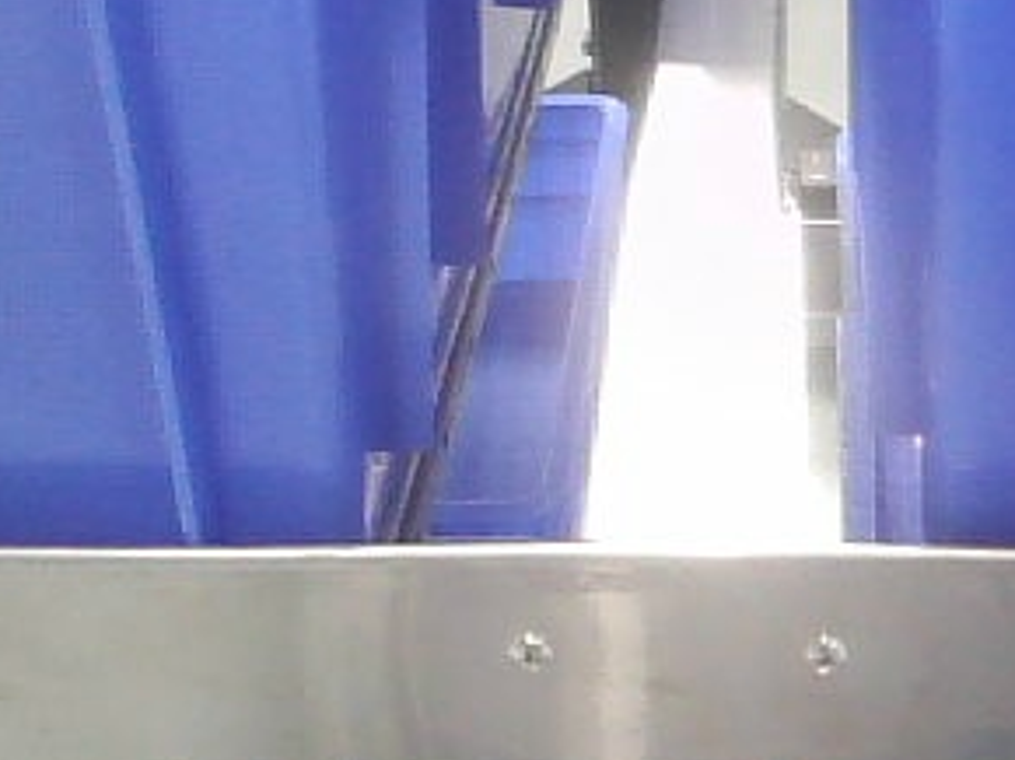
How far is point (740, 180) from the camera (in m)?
0.437
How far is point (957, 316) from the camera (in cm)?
30.7
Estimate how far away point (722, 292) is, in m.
0.399
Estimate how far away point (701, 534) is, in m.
0.330
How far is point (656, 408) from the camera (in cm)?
36.3
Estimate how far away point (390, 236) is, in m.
0.333
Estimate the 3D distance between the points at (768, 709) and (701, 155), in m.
0.155
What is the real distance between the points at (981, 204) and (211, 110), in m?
0.130
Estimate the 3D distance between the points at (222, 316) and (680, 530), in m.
0.095
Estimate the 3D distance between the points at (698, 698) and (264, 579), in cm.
8.8
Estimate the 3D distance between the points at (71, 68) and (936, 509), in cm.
17.5
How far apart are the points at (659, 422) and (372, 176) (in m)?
0.081
